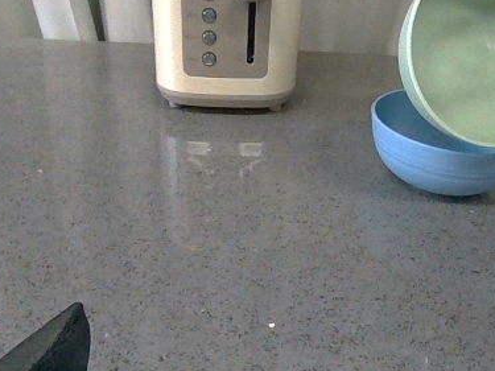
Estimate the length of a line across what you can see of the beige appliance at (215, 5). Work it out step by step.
Actual span ≈ 14.3 cm
Edges: (152, 3), (299, 9)
Span in pixels = √((299 − 152)² + (9 − 3)²) = 147 px
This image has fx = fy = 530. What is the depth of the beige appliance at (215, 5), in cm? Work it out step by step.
Distance = focal length × actual span ÷ span in pixels = 530 × 14.3 ÷ 147 = 51.6 cm
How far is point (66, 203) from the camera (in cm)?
40.8
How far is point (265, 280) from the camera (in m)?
0.341
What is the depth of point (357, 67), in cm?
72.5
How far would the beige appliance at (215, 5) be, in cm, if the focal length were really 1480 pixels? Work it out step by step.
Distance = focal length × actual span ÷ span in pixels = 1480 × 14.3 ÷ 147 = 144.0 cm
